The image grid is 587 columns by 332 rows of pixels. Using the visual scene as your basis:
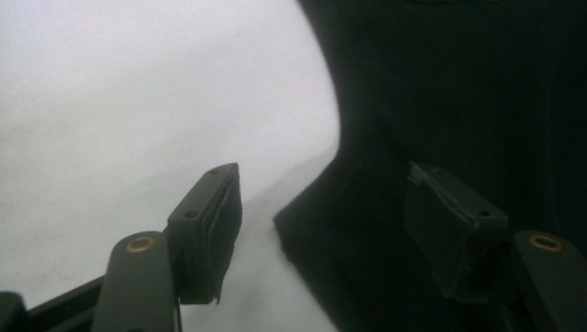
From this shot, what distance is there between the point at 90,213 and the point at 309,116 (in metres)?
0.104

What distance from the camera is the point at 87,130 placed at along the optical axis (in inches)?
5.13

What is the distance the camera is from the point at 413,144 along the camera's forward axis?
0.146 metres

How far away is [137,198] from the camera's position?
0.123 meters

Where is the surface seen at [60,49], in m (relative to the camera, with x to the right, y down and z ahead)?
(-0.112, -0.056, 0.143)

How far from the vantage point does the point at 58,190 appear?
0.392ft

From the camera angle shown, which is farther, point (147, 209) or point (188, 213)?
point (147, 209)

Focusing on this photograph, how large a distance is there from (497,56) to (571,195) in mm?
89

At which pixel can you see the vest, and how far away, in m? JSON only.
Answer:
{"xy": [449, 83], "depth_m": 0.167}

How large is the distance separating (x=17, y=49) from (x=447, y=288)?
7.82 inches

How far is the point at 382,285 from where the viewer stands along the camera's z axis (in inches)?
4.36

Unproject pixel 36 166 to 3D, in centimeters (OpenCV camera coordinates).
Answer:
(-10.5, 0.0, 12.1)

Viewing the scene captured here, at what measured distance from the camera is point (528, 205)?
0.498ft

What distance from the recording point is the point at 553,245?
0.063m

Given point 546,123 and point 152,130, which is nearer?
point 152,130

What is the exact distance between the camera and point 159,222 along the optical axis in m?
0.121

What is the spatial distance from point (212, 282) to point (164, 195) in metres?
0.067

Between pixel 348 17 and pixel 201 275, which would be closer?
pixel 201 275
